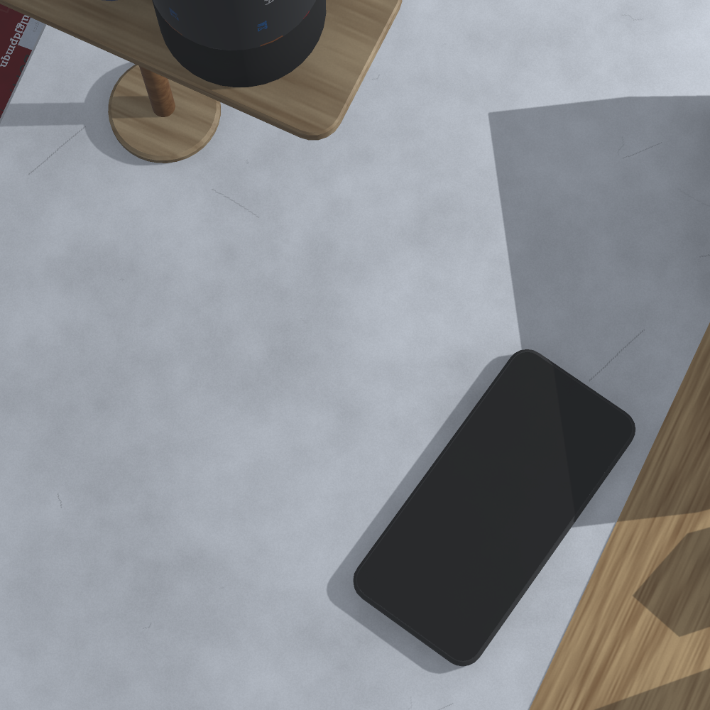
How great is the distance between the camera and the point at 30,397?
1020mm

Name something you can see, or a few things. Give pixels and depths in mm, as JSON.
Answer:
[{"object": "phone", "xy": [493, 507], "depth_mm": 991}]

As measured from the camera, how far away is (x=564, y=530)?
98.8 centimetres

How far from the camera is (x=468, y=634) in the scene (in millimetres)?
974

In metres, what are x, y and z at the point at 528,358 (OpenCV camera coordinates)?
(0.091, 0.002, 1.012)

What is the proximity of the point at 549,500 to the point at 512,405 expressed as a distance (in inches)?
2.11

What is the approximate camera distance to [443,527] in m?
0.99

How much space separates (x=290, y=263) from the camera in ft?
3.40

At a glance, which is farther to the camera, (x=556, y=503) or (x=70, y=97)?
(x=70, y=97)

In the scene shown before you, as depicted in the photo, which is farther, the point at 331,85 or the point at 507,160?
the point at 507,160

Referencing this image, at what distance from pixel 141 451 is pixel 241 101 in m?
0.23

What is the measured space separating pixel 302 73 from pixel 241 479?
24.5 cm

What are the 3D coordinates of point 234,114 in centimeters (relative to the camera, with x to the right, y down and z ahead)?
(-6.6, -13.3, 106.0)

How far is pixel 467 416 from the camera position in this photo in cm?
100.6

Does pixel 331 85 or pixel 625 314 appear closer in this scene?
pixel 331 85

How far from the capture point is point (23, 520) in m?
1.00

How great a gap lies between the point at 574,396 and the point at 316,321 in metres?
0.14

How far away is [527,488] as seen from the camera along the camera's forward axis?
99.4 centimetres
